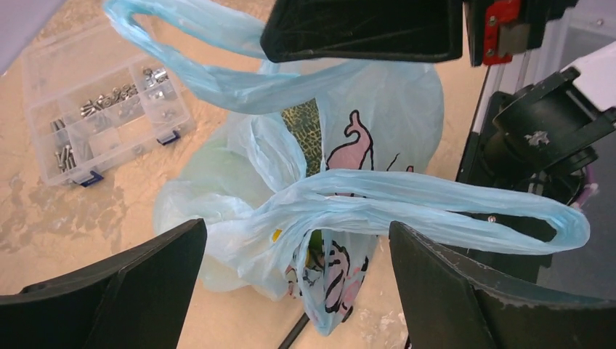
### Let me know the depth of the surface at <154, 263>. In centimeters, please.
9.9 centimetres

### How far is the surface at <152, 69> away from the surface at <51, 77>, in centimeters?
17.0 centimetres

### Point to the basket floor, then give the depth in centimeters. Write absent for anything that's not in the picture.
absent

